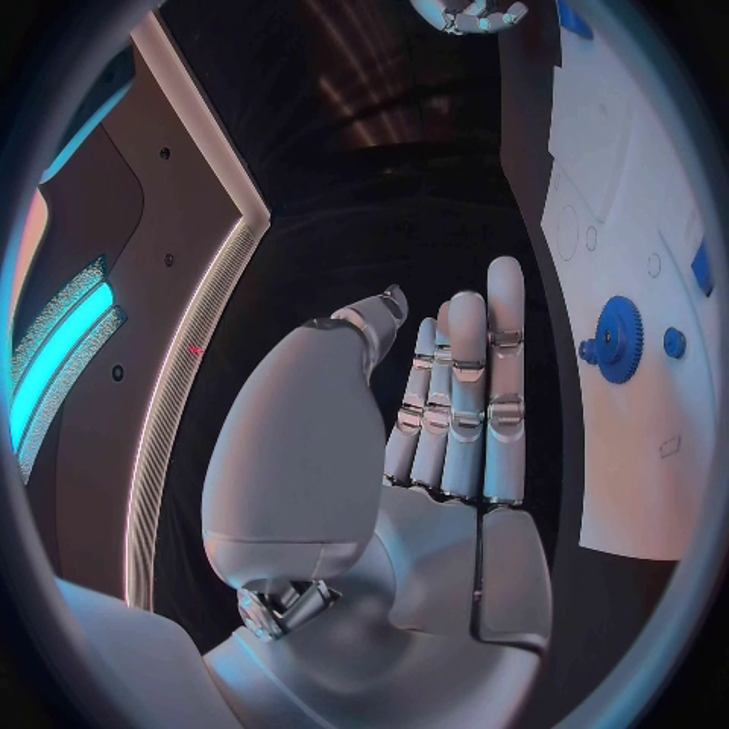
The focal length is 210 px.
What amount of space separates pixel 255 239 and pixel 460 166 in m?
1.502

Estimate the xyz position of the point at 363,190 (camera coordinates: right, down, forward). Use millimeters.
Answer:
(-26, -861, 1095)

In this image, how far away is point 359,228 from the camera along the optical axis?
3.257ft

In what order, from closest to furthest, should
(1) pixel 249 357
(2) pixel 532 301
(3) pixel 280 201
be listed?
(2) pixel 532 301, (1) pixel 249 357, (3) pixel 280 201

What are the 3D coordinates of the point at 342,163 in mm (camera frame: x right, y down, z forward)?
(-177, -1124, 1164)

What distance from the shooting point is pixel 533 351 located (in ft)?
1.716

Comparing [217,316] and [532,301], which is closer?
[532,301]

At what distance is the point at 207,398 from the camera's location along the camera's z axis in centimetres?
99.8

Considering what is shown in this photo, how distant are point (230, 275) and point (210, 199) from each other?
568mm

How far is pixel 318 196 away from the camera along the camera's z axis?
127.0 cm

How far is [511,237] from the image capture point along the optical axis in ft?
2.251

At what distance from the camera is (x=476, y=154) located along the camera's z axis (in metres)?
0.905

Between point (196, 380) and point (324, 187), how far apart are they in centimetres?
140.1

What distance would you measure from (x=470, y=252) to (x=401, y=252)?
0.293 m

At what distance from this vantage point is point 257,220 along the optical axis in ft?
4.570

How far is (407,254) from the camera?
83.4 cm

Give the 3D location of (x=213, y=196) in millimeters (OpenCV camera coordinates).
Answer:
(-1209, -1061, 1136)

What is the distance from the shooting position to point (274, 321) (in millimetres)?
990

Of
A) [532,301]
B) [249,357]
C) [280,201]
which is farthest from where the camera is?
[280,201]

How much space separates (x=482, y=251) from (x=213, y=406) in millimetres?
1462

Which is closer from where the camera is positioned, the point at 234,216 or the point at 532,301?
the point at 532,301

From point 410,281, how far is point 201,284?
137.7 centimetres

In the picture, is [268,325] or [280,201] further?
[280,201]
